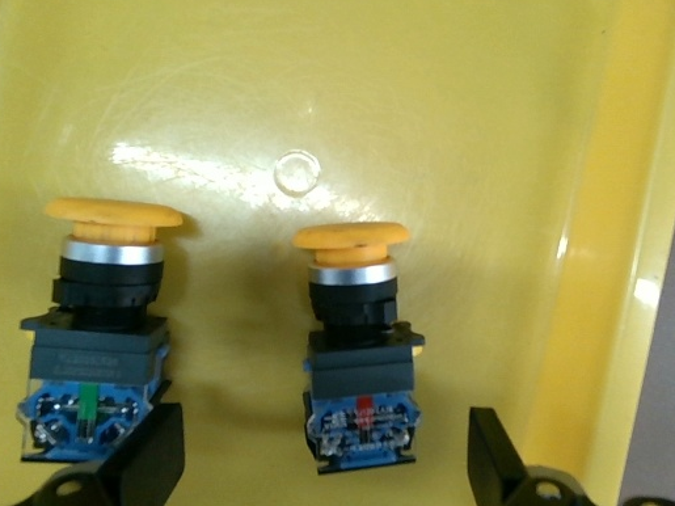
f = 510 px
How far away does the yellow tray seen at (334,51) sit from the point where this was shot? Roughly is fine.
Around 184 millimeters
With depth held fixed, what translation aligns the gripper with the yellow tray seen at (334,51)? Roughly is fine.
Right: 1 millimeter / up: 124 millimeters
